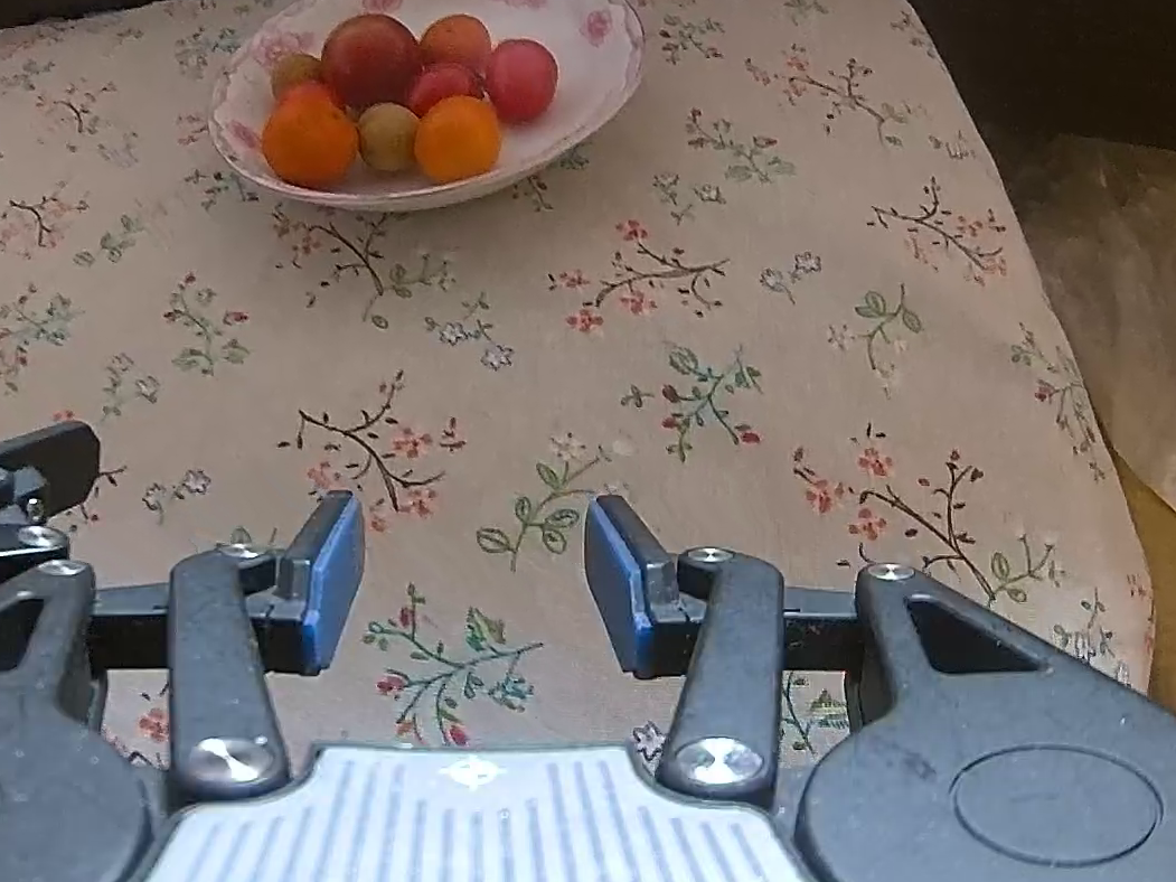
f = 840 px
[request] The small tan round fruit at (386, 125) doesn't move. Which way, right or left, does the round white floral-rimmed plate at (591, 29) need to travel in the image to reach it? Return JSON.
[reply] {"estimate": "left"}
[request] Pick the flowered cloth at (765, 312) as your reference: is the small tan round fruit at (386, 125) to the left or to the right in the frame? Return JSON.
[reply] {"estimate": "left"}
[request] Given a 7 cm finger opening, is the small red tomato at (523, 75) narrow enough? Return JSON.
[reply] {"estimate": true}
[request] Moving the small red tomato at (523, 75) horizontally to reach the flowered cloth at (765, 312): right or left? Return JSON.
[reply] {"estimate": "right"}
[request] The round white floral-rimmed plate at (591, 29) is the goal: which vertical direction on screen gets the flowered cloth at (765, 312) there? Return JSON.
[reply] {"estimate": "up"}
